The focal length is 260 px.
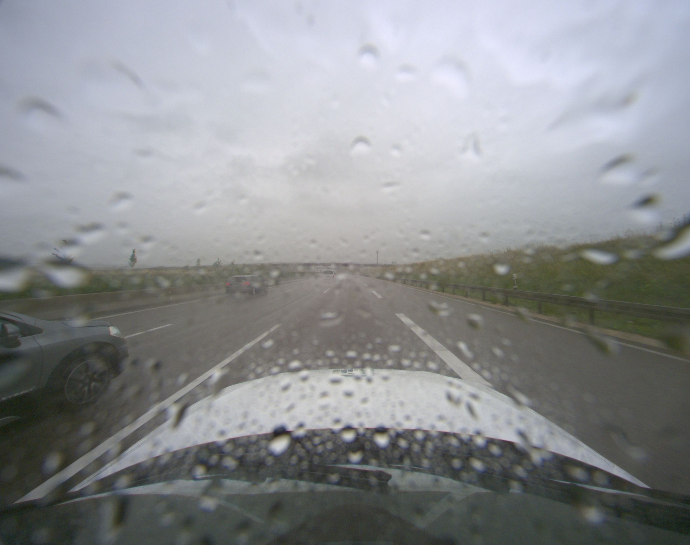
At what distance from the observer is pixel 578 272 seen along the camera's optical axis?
13.1m

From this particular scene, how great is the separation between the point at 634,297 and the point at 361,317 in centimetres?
1004

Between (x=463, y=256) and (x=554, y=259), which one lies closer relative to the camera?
(x=554, y=259)

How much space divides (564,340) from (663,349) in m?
1.42

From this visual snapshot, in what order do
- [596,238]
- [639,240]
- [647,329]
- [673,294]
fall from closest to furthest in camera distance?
[647,329]
[673,294]
[639,240]
[596,238]

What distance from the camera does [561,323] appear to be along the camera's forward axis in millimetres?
7270

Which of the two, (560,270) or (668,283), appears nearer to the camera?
(668,283)

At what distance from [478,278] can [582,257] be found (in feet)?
27.2

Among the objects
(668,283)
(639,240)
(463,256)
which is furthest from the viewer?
(463,256)

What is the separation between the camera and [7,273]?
80.8 ft

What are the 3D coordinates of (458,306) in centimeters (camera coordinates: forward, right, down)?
(1102, 465, 150)

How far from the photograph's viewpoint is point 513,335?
5931 mm

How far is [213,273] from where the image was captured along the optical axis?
70.7ft

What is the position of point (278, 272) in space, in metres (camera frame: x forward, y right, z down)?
(39.42, -10.98, 0.19)

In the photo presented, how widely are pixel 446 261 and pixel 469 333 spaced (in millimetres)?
32098

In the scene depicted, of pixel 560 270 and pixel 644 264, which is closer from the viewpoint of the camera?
pixel 644 264

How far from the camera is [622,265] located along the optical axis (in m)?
11.5

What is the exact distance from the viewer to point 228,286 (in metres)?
15.8

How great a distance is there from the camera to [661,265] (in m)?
10.00

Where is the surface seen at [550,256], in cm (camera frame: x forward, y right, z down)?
(1669, 1300, -91)

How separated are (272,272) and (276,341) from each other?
33.2m

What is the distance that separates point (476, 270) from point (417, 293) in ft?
32.7

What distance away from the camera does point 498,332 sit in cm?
626
